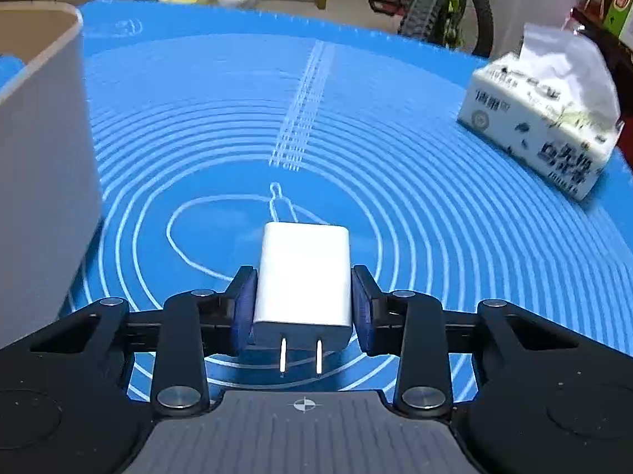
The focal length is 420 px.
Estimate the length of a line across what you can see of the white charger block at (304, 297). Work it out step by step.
Actual span: about 4.2 cm
Endpoints: (300, 349), (310, 224)
Span in pixels = sqrt((310 - 300)^2 + (349 - 224)^2) = 125 px
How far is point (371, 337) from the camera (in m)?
0.09
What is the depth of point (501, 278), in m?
0.22
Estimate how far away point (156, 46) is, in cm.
39.7
